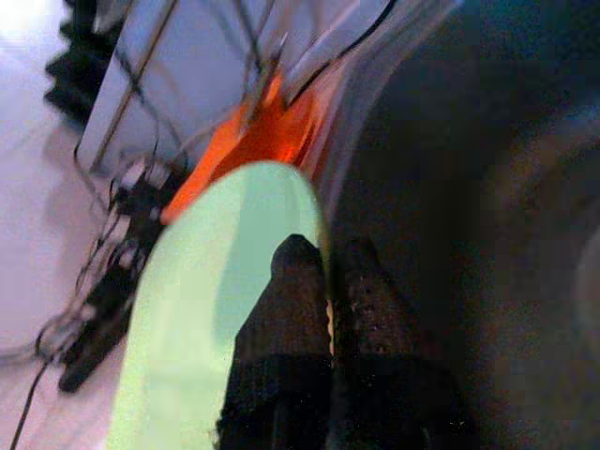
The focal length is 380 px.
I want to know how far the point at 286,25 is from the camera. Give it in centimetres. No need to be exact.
Estimated at 45 cm.
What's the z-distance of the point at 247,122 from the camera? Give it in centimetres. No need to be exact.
It's roughly 34 cm from the lens.
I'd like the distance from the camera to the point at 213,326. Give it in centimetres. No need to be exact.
19 cm.
